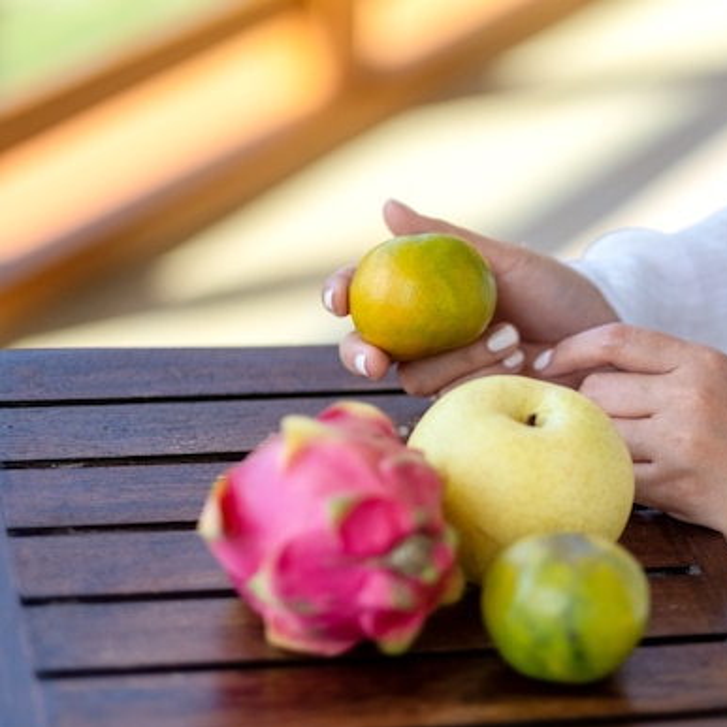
How far does pixel (441,356) lie from the point of view of this shot?
1: 1.359 m
2: 2.521 m
=> 1
Is the distance from the camera to the pink dragon fruit at (336,533) smaller than the distance from the camera to pixel (441,326)?
1: Yes
2: No
=> 1
What depth does the camera see pixel (53,665) at?
1: 1.079 m
2: 4.291 m
3: 2.709 m
4: 1.710 m
=> 1
Estimate the camera's range to the green citrus fruit at (565,605).
1: 1.638 m
2: 1.049 m
=> 2
Along the viewing direction, how far away is pixel (611,477)?
1: 1.154 m
2: 2.170 m
=> 1
